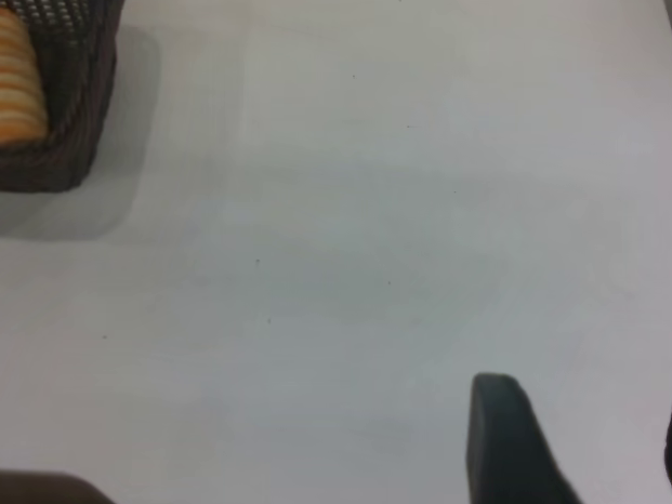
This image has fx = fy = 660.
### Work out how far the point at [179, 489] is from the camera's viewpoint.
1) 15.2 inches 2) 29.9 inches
1)

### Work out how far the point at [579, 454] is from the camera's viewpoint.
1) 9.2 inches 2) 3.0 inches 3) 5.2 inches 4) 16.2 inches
4)

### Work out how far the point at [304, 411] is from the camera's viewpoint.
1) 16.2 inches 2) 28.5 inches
1)

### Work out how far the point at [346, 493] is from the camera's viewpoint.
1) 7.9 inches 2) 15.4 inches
2)

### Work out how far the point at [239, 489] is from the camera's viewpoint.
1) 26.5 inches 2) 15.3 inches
2)

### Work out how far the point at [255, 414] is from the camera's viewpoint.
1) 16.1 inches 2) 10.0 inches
1)

